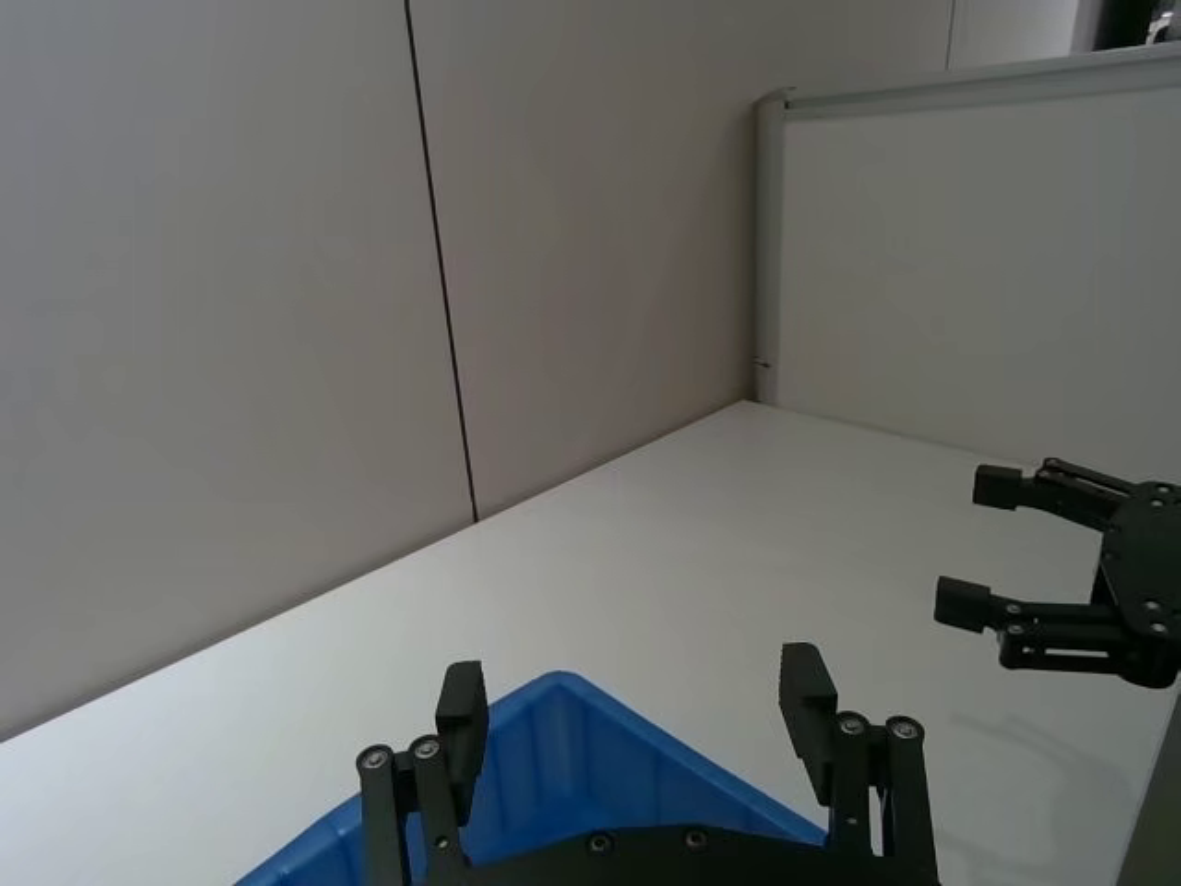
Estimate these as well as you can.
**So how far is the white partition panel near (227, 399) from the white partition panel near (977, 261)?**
~65.6 cm

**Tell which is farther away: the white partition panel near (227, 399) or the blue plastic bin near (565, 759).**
the white partition panel

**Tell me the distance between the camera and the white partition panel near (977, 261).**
~68.6 cm

